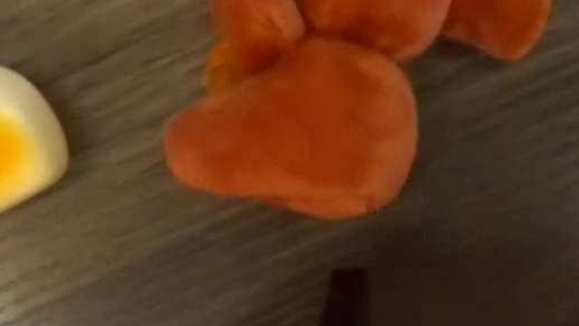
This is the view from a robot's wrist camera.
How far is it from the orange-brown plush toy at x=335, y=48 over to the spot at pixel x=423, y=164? A straight line from the orange-brown plush toy at x=335, y=48 to the spot at pixel x=423, y=164 would be 49 millimetres long.
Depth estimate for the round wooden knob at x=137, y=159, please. I don't see any round wooden knob in this image.
